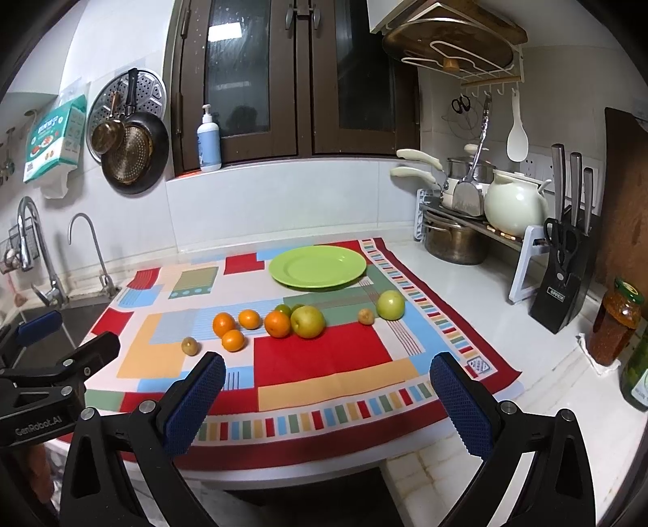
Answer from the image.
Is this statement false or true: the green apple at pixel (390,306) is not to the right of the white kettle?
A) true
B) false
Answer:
A)
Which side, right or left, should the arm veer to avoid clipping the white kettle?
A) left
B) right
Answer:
A)
